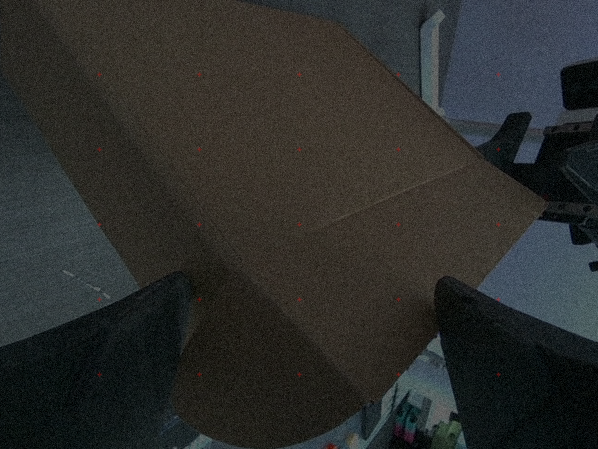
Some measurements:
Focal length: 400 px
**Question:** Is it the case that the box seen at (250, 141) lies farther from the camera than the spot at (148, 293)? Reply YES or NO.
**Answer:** YES.

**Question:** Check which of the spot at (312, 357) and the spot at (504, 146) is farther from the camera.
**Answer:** spot at (504, 146)

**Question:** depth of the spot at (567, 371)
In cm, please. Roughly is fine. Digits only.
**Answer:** 7

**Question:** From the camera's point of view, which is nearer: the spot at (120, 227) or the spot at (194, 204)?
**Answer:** spot at (194, 204)

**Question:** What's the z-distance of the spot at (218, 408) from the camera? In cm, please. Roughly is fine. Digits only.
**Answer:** 13

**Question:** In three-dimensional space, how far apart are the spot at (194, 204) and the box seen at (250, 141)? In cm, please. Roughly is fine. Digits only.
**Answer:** 5

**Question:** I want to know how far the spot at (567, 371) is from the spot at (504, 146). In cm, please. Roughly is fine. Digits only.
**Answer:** 34

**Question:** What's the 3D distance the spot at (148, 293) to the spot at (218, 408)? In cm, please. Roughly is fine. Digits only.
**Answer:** 5

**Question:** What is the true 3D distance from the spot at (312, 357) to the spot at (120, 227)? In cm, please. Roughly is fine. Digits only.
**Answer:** 10

